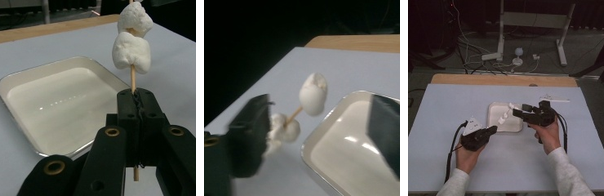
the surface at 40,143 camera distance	19.9 cm
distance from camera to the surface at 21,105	23.7 cm
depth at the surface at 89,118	22.9 cm
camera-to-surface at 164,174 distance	6.8 cm
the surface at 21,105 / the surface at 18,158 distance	7.4 cm
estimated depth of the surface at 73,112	23.6 cm
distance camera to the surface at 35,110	23.3 cm
